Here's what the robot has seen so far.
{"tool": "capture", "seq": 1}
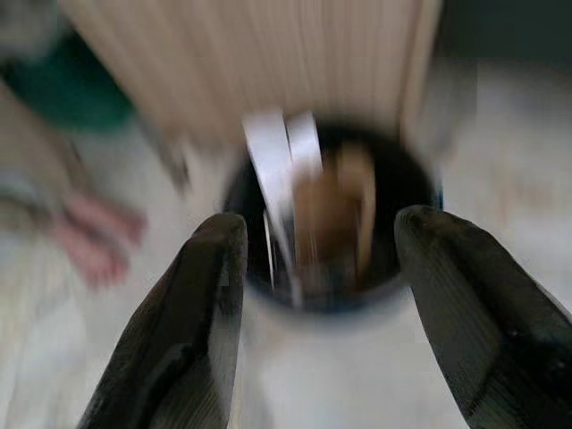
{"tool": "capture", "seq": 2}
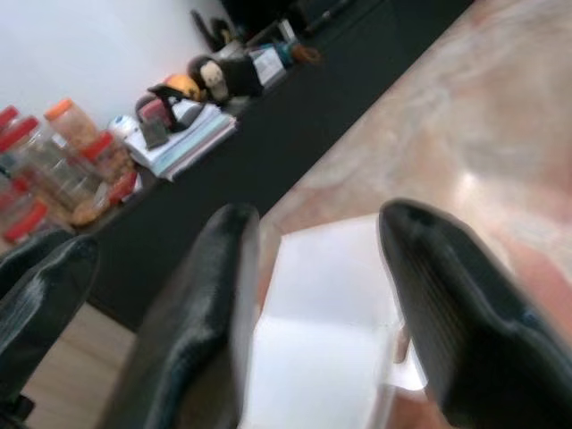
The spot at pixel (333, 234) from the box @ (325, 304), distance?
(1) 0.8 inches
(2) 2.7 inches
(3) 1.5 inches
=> (3)
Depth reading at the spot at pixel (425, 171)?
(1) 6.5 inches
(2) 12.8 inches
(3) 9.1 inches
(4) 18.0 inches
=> (3)
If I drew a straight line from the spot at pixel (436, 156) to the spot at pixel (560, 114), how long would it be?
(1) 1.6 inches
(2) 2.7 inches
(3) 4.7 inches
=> (2)
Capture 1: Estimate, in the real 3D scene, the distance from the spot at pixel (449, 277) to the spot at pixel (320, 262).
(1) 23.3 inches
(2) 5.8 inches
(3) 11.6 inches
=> (1)
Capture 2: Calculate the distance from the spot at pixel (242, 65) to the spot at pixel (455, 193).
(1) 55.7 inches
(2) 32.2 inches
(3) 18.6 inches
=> (2)
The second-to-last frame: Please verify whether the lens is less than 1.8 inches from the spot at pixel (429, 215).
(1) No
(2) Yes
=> (1)
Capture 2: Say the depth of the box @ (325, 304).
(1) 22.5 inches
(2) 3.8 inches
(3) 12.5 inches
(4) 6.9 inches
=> (4)
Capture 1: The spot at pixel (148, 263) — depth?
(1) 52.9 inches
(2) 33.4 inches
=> (2)
